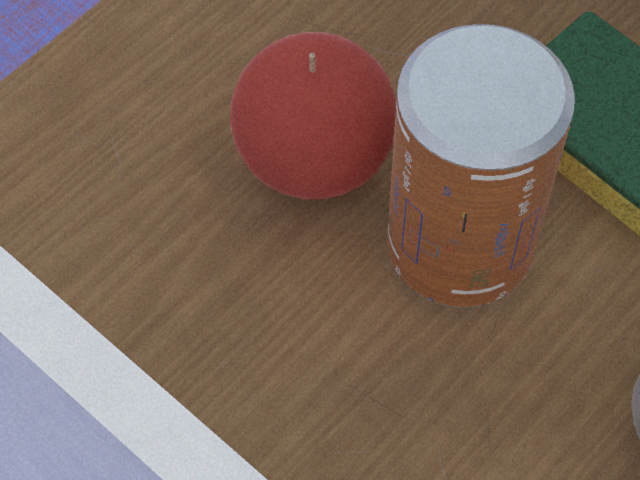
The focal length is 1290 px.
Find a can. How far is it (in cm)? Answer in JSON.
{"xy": [474, 161], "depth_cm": 46.7}
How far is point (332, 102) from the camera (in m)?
0.545
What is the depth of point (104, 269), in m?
0.583
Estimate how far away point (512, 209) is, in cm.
49.6
